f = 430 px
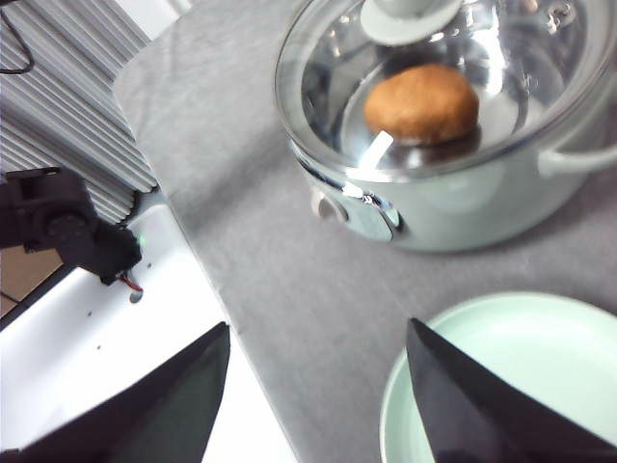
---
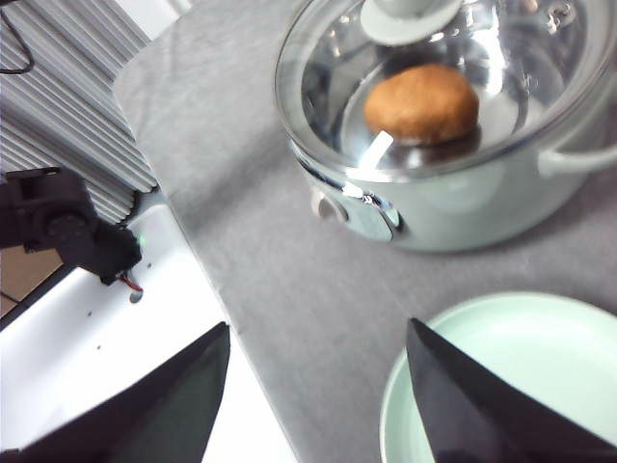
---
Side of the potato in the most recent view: right.
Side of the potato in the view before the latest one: right.
